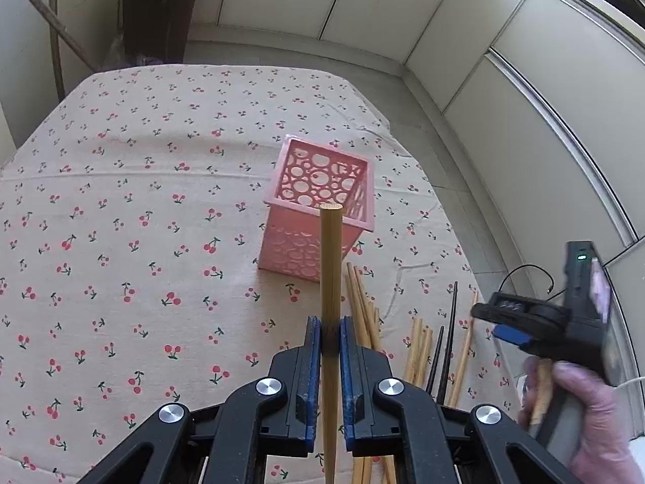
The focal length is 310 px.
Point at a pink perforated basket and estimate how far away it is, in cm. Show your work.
Position in the image: (311, 176)
Edges: (300, 277), (337, 149)
Apparent span = sqrt((337 - 300)**2 + (277 - 149)**2) = 133 px
True span ~ 11.8 cm
Depth = focal length * true span / apparent span = 310 * 11.8 / 133 = 27.5 cm
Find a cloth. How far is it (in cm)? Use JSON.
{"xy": [114, 290], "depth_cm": 22.3}
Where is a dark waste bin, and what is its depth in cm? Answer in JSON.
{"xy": [153, 38], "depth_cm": 63.5}
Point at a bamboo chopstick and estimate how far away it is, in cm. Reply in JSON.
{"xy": [330, 210], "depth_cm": 9.7}
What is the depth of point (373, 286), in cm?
31.9
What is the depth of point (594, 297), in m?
0.180
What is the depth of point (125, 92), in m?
0.337
